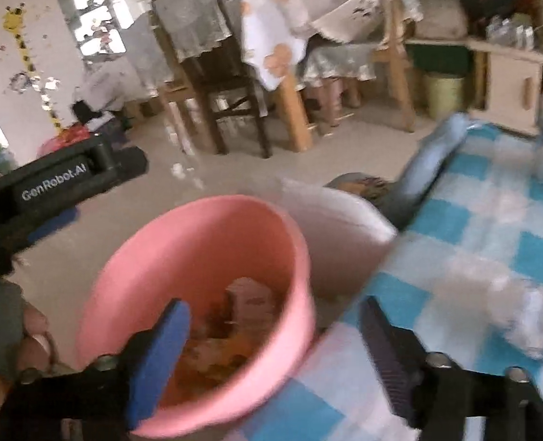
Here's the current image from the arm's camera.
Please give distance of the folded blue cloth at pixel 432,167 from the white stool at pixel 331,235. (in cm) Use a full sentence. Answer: Between the folded blue cloth at pixel 432,167 and the white stool at pixel 331,235, the distance is 15.2 centimetres.
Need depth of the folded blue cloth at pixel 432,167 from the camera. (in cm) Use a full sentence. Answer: Seen from the camera, the folded blue cloth at pixel 432,167 lies at a depth of 31.0 centimetres.
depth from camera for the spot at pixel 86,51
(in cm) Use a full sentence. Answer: The distance between the lens and the spot at pixel 86,51 is 274.6 centimetres.
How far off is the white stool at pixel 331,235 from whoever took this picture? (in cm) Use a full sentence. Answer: In this image, the depth of the white stool at pixel 331,235 is roughly 29.8 centimetres.
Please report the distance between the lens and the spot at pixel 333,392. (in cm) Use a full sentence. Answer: From the lens, the spot at pixel 333,392 is about 17.1 centimetres away.
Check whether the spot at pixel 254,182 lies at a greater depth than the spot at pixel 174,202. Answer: No
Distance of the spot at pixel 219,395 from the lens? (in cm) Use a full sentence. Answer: From the viewpoint of this photo, the spot at pixel 219,395 is 14.1 centimetres away.
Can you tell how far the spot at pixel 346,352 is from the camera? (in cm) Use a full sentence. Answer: From where the picture was taken, the spot at pixel 346,352 is about 19.1 centimetres away.
